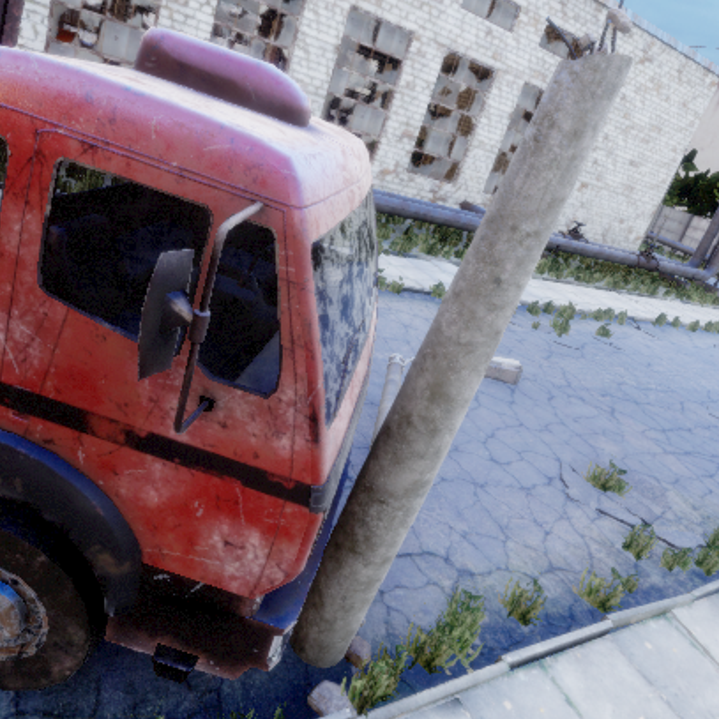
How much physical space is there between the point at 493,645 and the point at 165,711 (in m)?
2.82

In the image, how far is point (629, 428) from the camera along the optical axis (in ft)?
35.2

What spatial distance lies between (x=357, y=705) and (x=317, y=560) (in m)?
1.50

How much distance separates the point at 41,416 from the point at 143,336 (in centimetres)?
110

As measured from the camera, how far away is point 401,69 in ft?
69.2

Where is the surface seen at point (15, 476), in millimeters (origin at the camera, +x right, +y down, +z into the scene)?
(-1704, 559, 2915)

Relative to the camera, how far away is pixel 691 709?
5391 millimetres

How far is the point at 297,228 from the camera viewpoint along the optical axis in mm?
2329

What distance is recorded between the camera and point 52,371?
2719mm

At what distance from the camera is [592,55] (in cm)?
297

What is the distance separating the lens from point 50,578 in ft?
11.0

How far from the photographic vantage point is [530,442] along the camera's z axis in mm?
8995

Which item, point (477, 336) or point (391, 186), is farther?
point (391, 186)

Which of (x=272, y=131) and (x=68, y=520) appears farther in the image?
(x=68, y=520)

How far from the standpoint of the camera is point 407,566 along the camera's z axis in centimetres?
585

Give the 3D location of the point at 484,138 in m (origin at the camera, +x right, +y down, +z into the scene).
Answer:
(5.63, -9.96, 24.30)

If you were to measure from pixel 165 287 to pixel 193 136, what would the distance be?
0.70 m

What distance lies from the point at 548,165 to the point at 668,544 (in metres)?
6.36

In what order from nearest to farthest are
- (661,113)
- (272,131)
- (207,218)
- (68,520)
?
(272,131)
(68,520)
(207,218)
(661,113)

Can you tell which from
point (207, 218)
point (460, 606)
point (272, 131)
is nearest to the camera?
point (272, 131)

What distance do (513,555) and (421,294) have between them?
8.78 metres

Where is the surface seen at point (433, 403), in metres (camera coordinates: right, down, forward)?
(0.49, 0.27, 3.78)

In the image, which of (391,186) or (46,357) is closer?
(46,357)
